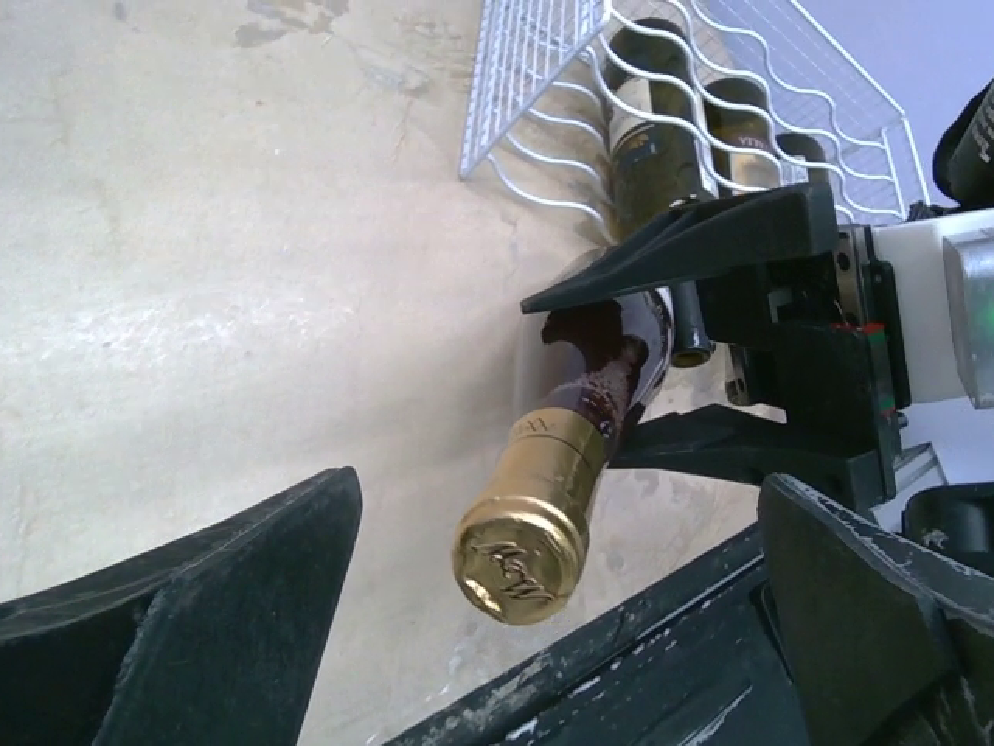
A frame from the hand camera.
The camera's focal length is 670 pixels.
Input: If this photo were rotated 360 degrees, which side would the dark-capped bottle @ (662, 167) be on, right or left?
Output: Right
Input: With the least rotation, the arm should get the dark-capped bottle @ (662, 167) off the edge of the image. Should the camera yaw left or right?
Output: Left
